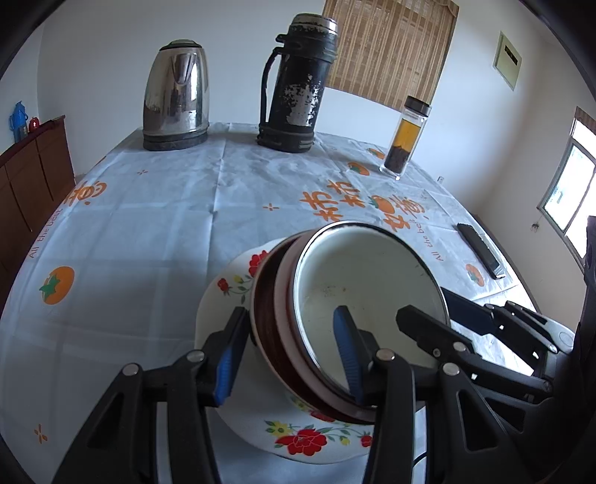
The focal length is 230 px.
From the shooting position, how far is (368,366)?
72mm

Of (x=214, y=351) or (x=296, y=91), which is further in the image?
(x=296, y=91)

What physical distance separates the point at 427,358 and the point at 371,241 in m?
0.085

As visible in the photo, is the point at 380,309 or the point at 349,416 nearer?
the point at 349,416

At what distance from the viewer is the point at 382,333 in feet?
0.480

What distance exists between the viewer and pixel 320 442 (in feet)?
0.318

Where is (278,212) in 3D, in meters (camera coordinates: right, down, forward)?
(-0.017, -0.056, 0.300)

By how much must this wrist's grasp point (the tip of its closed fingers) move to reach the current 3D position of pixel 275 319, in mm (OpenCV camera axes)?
(-6, -8, -38)

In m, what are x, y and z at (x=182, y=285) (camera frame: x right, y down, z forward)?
(-0.101, 0.029, 0.194)

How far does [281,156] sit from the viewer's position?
0.439 meters

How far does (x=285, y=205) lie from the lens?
1.031 feet

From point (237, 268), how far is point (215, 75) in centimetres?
169.0

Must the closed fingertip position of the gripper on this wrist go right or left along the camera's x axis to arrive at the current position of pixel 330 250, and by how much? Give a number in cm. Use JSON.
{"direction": "right", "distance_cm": 2.4}

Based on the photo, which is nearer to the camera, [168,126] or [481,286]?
[481,286]

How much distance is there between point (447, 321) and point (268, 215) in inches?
9.35

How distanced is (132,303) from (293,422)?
6.54 inches

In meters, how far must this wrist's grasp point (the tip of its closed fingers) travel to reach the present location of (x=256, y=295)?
0.036

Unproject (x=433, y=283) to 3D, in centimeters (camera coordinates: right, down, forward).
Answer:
(9.5, 1.9, 13.0)

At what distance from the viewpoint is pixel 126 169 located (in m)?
0.317

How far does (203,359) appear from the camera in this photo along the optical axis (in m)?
0.073

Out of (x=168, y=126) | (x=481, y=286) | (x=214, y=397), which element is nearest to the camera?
(x=214, y=397)

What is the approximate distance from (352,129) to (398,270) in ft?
6.258

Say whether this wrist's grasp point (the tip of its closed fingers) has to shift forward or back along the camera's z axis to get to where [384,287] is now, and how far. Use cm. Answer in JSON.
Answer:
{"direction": "forward", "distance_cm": 1.9}

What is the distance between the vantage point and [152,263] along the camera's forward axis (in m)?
0.201

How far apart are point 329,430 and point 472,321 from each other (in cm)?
11.7

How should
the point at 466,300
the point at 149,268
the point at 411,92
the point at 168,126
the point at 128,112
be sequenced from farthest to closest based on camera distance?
the point at 411,92 → the point at 128,112 → the point at 168,126 → the point at 149,268 → the point at 466,300

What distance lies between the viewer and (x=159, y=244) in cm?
22.1
